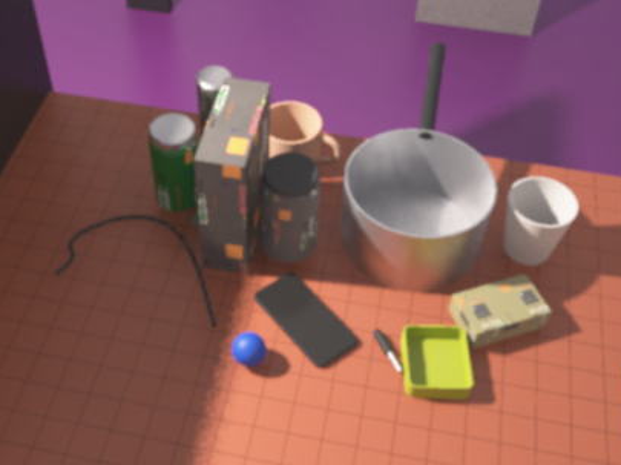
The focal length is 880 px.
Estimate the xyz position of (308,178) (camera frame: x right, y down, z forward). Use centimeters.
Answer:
(-0.2, -6.8, 112.0)

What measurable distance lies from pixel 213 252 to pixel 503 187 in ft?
1.493

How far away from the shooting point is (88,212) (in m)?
1.259

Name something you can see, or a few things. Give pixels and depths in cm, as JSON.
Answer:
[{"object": "jar", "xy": [289, 206], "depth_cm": 112.1}, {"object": "ball", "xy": [249, 349], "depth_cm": 107.3}, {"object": "box", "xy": [499, 310], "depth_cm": 113.5}, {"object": "pot", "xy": [416, 201], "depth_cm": 129.5}]

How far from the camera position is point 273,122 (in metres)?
1.334

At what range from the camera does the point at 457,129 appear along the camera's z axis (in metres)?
2.319

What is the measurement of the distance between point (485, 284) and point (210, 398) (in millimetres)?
405

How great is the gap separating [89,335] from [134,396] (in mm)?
111

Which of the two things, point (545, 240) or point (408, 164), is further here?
point (408, 164)

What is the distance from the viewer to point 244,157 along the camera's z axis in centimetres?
105.2

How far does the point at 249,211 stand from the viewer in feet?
3.700

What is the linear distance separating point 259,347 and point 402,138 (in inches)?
14.62

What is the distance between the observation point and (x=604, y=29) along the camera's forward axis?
103.62 inches

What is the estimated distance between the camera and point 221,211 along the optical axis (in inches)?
43.59

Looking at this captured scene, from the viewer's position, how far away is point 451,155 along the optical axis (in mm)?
1244

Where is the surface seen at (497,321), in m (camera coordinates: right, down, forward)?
(0.236, 0.112, 1.124)
